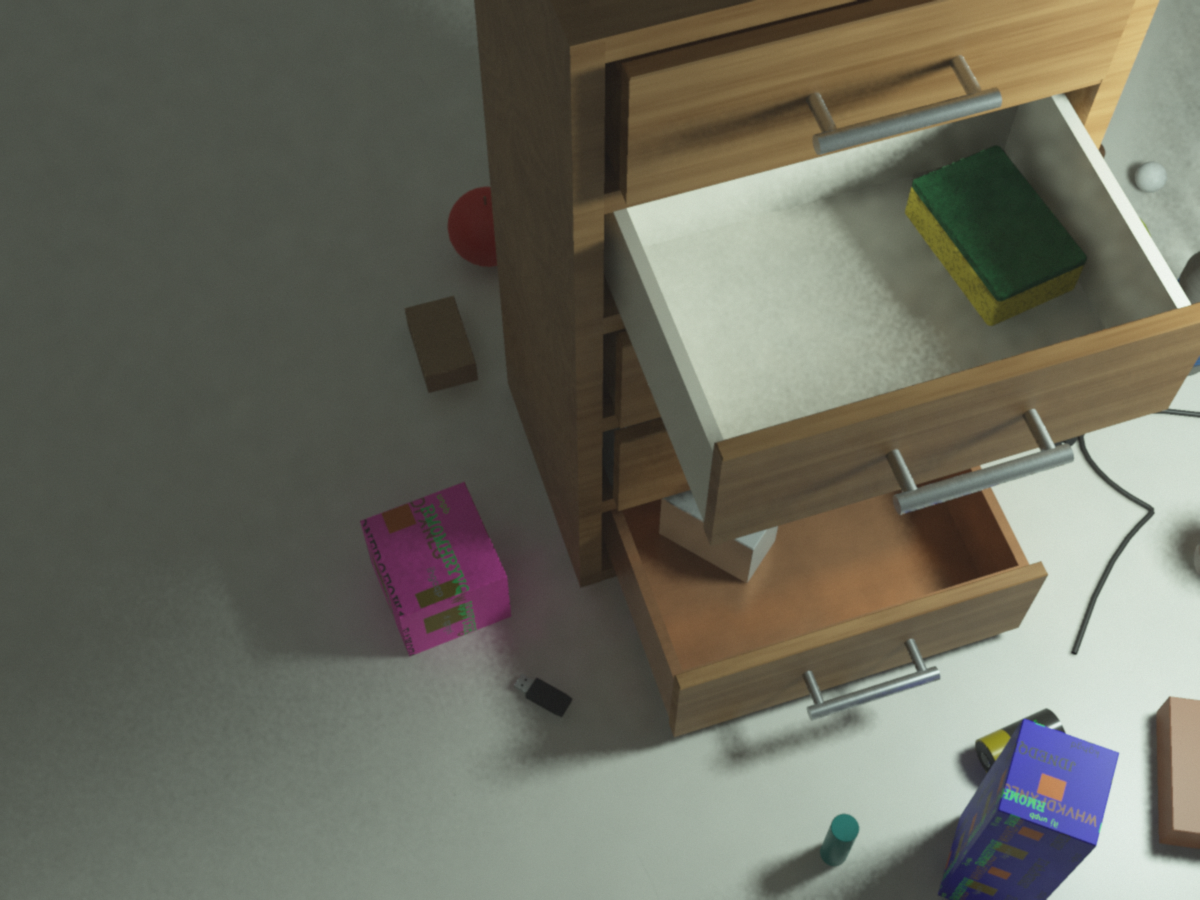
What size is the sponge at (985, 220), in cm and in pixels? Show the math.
Physical size ≈ 10.4 cm
Opposite edges: (945, 166), (1045, 301)
Size in pixels = √((1045 - 945)² + (301 - 166)²) = 168 px
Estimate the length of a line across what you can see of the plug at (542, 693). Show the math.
Physical size ≈ 4.5 cm
Opposite edges: (518, 680), (567, 708)
Size in pixels = √((567 - 518)² + (708 - 680)²) = 56 px
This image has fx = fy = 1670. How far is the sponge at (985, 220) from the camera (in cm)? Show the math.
Depth = focal length · physical size / size in pixels = 1670 · 10.4 / 168 = 103.4 cm
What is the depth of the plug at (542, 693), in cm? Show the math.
Depth = focal length · physical size / size in pixels = 1670 · 4.5 / 56 = 134.2 cm
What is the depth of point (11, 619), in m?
1.341
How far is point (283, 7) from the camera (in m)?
1.661
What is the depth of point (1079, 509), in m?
1.391
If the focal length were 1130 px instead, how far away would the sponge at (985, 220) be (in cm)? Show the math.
Depth = focal length · physical size / size in pixels = 1130 · 10.4 / 168 = 70.0 cm
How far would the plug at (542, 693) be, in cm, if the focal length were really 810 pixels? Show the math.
Depth = focal length · physical size / size in pixels = 810 · 4.5 / 56 = 65.1 cm
